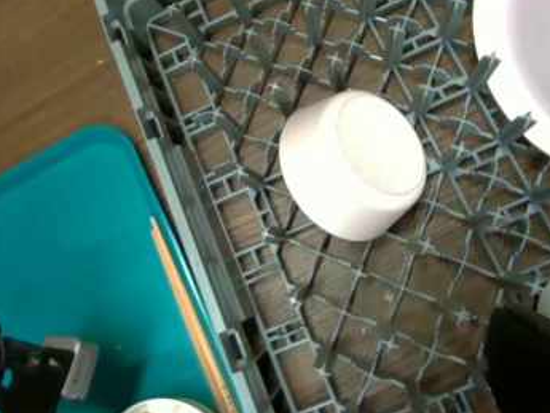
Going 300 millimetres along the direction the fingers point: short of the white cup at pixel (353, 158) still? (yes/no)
No
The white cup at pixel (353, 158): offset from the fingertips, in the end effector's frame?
Move the gripper 75 millimetres to the right, 91 millimetres down and 256 millimetres forward.
